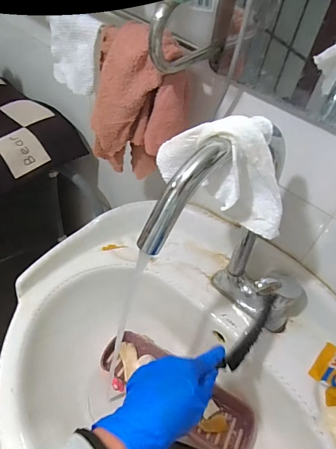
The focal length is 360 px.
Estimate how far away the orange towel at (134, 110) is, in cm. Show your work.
Endpoints: (139, 22), (121, 172)
Real span ≈ 20.7 cm
Span in pixels = √((139 − 121)² + (172 − 22)²) = 151 px
Depth = focal length × real span / span in pixels = 360 × 20.7 / 151 = 49.4 cm
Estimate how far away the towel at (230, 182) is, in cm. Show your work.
Endpoints: (159, 172), (276, 172)
Real span ≈ 11.1 cm
Span in pixels = 276 − 159 = 117 px
Depth = focal length × real span / span in pixels = 360 × 11.1 / 117 = 34.2 cm
